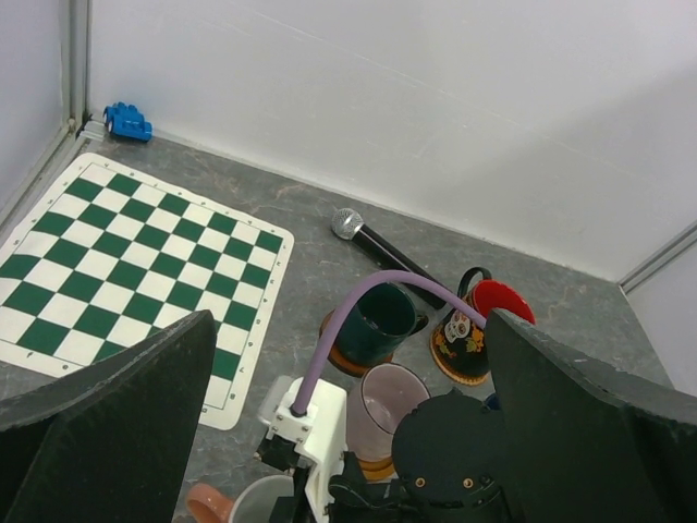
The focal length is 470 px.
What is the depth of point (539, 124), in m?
0.82
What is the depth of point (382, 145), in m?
0.84
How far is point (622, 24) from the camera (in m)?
0.70
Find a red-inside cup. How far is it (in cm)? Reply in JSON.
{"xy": [493, 296], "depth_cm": 69.6}
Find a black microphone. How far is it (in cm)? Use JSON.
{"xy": [350, 228], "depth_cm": 76.5}
